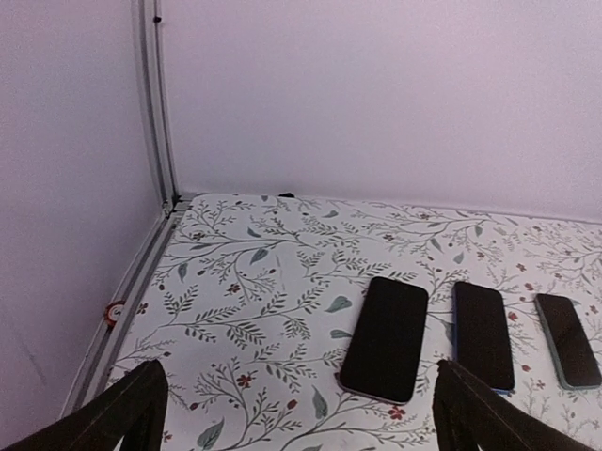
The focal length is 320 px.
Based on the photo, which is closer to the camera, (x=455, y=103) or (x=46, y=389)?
(x=46, y=389)

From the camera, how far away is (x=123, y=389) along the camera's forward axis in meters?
0.071

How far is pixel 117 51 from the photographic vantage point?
1.045 ft

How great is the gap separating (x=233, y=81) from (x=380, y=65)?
207 mm

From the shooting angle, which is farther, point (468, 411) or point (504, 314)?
point (504, 314)

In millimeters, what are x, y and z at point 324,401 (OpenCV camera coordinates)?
(23, 157, 248)

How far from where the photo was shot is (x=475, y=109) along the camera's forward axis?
0.425 m

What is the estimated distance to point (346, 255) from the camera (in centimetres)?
40.3

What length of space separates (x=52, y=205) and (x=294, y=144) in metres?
0.341

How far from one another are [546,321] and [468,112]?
32.2cm

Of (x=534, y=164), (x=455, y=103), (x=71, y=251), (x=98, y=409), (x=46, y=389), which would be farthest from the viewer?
(x=534, y=164)

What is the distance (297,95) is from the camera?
1.413 ft

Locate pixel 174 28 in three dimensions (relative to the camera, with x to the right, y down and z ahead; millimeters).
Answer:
(-173, -270, 371)

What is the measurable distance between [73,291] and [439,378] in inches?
13.64

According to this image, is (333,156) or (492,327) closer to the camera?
(492,327)

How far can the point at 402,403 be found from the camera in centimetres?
24.1

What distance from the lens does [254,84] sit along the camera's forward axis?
1.386ft

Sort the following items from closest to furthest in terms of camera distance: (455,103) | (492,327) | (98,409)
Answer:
(98,409) < (492,327) < (455,103)

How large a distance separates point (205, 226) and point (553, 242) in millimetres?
580

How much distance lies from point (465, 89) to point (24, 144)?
1.775 ft

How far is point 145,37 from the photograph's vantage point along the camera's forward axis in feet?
1.174

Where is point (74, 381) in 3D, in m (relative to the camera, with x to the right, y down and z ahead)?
(-0.231, 0.167, 0.248)

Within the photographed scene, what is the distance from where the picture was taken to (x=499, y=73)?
38.6 centimetres
